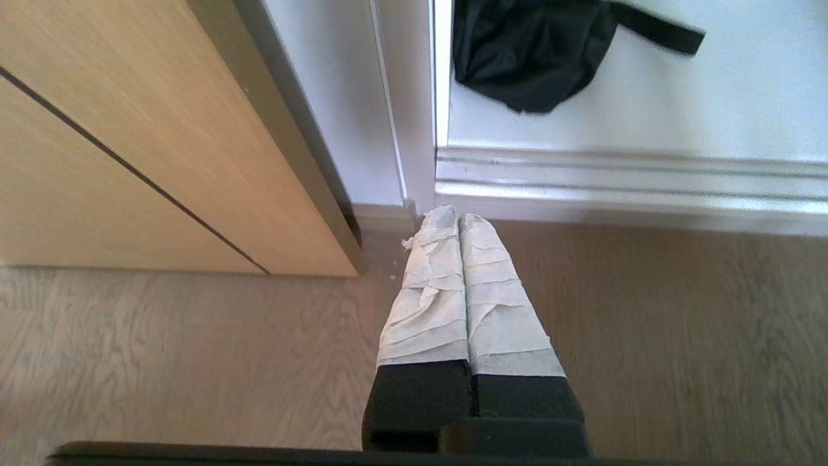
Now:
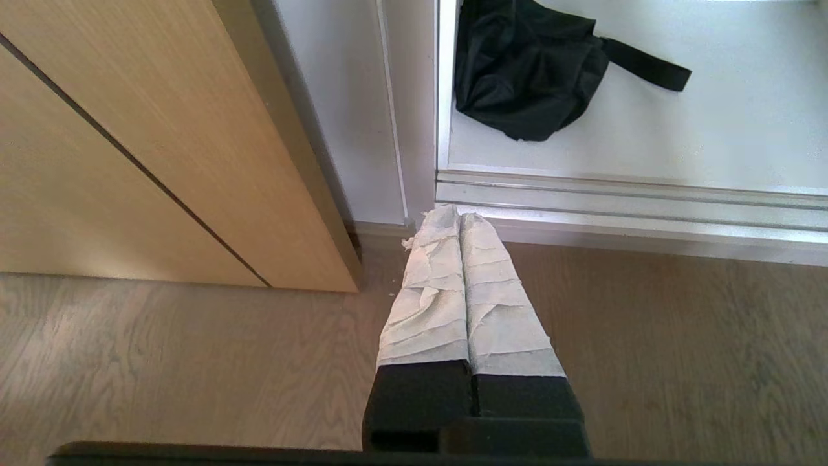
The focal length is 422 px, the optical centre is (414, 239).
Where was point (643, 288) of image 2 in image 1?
[651, 265]
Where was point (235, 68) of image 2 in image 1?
[207, 53]
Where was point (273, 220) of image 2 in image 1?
[266, 210]
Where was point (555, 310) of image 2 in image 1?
[560, 289]
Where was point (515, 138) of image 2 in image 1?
[518, 111]
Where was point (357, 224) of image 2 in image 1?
[354, 206]
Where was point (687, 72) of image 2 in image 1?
[699, 35]
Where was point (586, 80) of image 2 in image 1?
[593, 47]
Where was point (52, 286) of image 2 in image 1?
[47, 278]
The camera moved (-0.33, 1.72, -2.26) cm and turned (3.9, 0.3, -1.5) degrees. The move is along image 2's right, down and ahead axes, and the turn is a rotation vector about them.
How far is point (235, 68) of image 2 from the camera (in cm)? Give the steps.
Match in image 1: (207, 53)
Lens distortion: small
Without the rotation = (207, 53) rotated by (-3.9, -0.3, 1.5) degrees = (214, 81)
Disparity in x = 214 - 235 = -21 px
Pixels from centre = 214 - 414 = -200 px
Depth = (focal length * move right - pixels from centre * move ahead) / disparity = (422 * (-0.33) - (-200) * (-2.26)) / (-21) = (-139.26 - 452) / (-21) = -591.26 / (-21) = 28.2 cm
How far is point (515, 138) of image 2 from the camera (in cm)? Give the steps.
Match in image 1: (518, 111)
Lens distortion: small
Without the rotation = (518, 111) rotated by (-3.9, -0.3, 1.5) degrees = (517, 145)
Disparity in y = 145 - 138 = 7 px, too small to triangulate
Depth: about 78.0 cm
